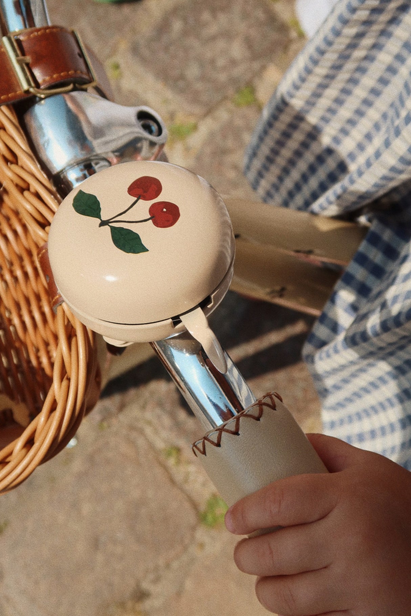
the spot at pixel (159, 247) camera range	25 cm
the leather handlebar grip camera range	26 cm
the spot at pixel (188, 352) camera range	27 cm
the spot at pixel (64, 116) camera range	30 cm
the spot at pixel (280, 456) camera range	25 cm
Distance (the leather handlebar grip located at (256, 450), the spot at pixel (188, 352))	4 cm
